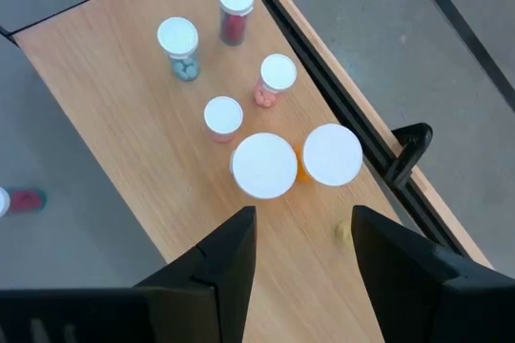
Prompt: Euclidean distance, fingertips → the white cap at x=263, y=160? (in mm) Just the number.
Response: 103

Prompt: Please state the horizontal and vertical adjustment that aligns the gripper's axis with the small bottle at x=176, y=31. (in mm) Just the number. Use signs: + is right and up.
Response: (-81, +70)

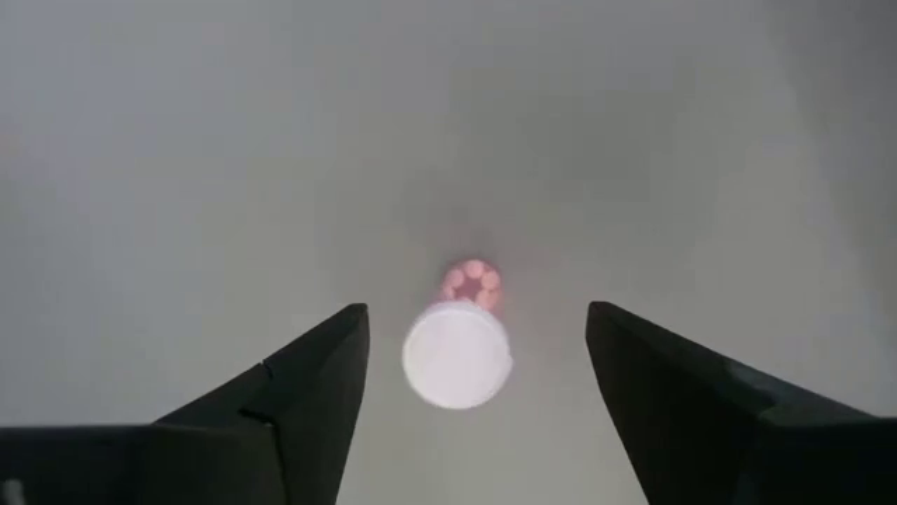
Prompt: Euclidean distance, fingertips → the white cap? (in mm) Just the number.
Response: 10

